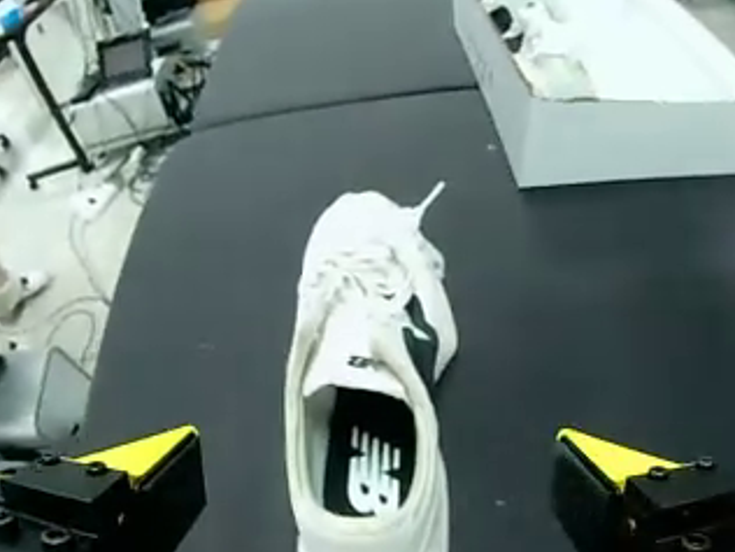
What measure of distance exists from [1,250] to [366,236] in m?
2.083

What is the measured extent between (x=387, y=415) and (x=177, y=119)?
1843 millimetres

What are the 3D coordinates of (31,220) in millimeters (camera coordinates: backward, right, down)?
(-1771, -1461, -233)

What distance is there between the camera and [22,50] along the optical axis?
1.362m

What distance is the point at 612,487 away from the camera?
0.237ft

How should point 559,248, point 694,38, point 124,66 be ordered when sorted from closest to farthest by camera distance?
point 559,248 → point 694,38 → point 124,66

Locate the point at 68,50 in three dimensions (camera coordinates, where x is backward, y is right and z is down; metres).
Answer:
(-1.957, -1.514, -1.121)

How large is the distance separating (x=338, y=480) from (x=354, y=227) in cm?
17.3

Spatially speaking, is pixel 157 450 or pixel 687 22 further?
pixel 687 22

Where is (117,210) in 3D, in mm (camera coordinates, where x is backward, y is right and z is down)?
(-1700, -955, -244)

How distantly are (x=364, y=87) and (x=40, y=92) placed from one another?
5.496 ft

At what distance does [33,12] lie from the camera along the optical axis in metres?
1.373

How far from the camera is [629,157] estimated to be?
413 mm

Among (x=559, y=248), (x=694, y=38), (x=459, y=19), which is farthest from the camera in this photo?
(x=459, y=19)

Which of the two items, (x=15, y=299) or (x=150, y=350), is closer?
(x=150, y=350)

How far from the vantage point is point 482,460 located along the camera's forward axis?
303mm

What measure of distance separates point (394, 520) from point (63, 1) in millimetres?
2601

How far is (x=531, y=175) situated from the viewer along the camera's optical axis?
0.434 m

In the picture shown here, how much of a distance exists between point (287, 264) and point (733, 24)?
11.195 feet

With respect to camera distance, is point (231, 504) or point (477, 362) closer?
point (231, 504)

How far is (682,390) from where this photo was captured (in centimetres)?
30.5

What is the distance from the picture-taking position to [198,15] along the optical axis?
209.6 cm

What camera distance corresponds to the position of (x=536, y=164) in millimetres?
422
